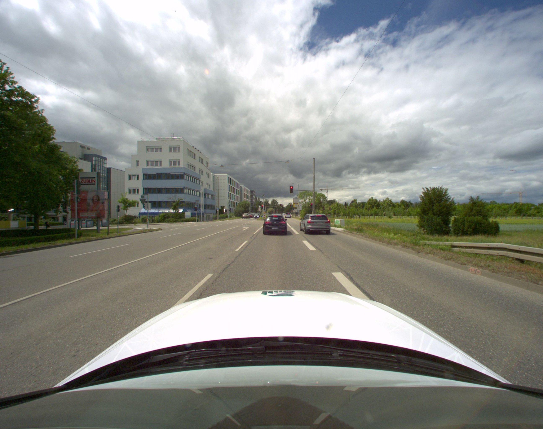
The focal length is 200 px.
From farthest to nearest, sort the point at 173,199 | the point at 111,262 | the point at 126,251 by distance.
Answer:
the point at 173,199
the point at 126,251
the point at 111,262

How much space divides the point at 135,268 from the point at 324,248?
22.2 ft

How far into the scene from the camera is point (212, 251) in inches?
330

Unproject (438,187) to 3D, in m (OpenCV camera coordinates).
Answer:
(17.53, -2.70, 21.77)

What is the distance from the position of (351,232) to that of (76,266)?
13.6 meters

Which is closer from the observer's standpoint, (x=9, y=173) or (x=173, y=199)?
(x=9, y=173)

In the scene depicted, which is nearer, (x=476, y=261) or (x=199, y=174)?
(x=476, y=261)

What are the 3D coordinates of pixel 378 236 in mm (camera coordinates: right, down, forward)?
(5255, 1156, 10310)

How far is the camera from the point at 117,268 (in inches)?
230

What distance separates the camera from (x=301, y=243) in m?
10.5

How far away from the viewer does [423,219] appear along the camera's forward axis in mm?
21748

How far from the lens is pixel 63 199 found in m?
24.8

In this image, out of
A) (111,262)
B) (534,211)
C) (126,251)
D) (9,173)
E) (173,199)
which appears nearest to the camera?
(111,262)

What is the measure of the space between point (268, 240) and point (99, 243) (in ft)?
32.6

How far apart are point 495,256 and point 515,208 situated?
3970 inches

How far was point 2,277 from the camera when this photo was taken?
210 inches

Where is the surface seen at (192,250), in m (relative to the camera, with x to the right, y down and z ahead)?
(-3.51, 1.55, 8.64)

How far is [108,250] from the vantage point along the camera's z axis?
931 cm

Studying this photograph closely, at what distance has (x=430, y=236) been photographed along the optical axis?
17.8 meters

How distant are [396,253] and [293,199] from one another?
239 ft

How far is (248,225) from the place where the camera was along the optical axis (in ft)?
84.4

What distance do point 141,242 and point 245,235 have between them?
241 inches

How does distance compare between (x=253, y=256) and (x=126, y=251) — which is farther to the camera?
(x=126, y=251)
